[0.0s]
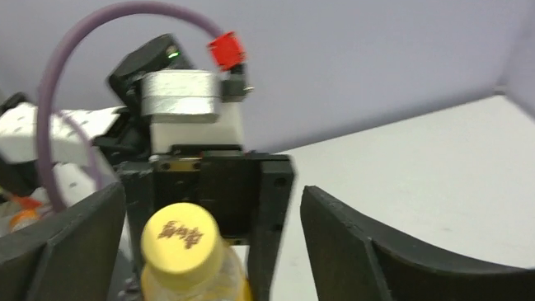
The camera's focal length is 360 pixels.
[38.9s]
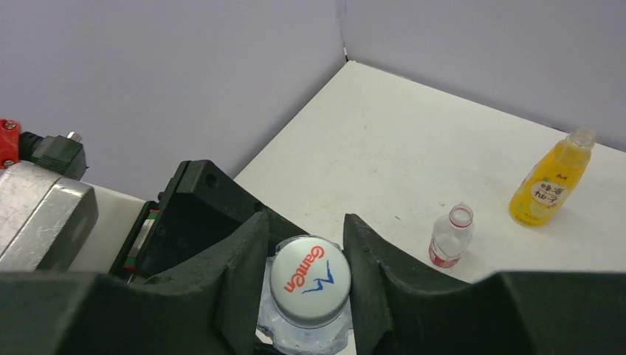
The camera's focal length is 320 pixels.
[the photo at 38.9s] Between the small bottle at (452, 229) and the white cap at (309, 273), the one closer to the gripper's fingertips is the white cap.
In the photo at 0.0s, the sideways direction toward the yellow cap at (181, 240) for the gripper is left.
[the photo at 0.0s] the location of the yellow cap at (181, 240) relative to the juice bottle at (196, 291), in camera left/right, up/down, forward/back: 0.5 cm to the left, 2.4 cm up and 1.0 cm back
